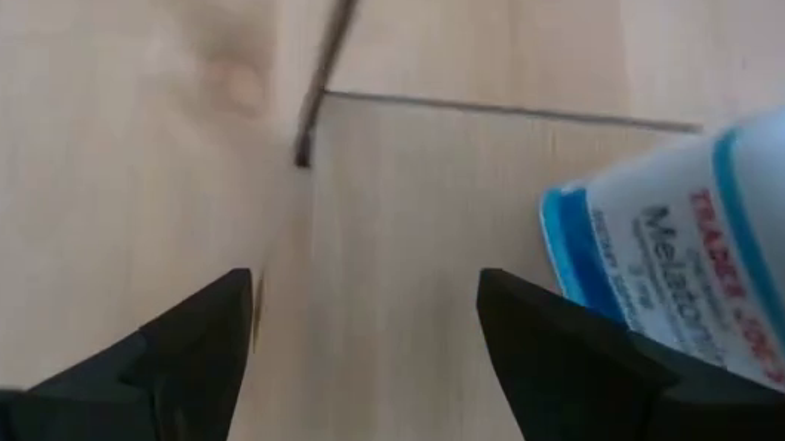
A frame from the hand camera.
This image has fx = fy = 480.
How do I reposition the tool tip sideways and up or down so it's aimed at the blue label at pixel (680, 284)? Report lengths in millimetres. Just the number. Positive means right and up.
50, 17
